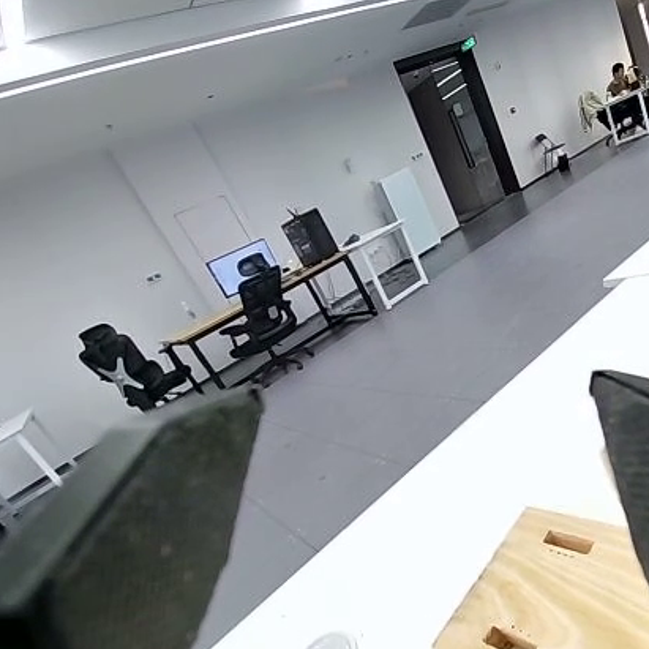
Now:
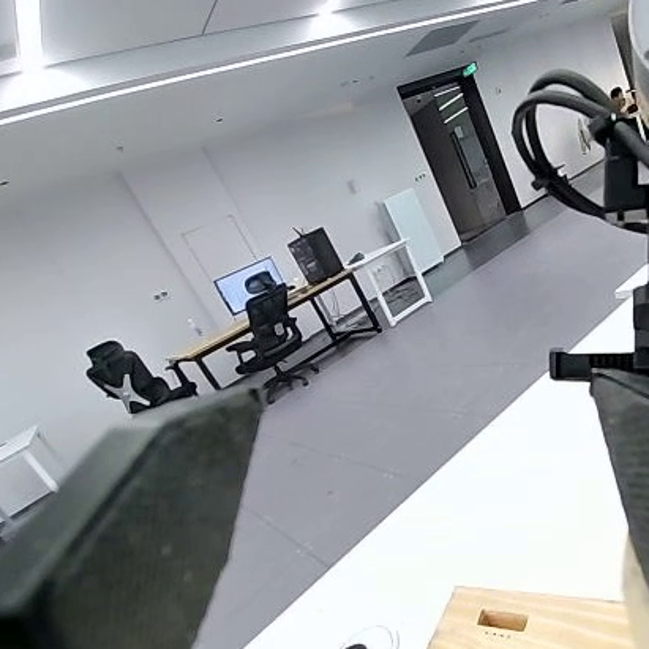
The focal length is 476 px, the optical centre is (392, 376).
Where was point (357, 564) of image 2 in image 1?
[324, 566]
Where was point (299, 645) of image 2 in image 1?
out of view
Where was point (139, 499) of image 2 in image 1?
on the gripper
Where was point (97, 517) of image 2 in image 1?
on the gripper
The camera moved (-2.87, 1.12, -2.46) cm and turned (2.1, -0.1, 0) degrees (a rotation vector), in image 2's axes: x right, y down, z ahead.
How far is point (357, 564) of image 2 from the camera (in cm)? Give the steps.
In image 1: (324, 566)
Lens distortion: small
Without the rotation = (324, 566) rotated by (-2.1, 0.1, 0) degrees = (324, 586)
Disparity in x = 324 - 357 = -33 px
Pixels from centre = 324 - 392 = -68 px
Depth = (focal length * move right - pixels from centre * move ahead) / disparity = (476 * (-2.87) - (-68) * (-2.46)) / (-33) = (-1366.12 - 167.28) / (-33) = -1533.4 / (-33) = 46.5 cm
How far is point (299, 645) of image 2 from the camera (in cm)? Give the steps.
In image 1: out of view, so can't triangulate
Depth ~ 41.2 cm
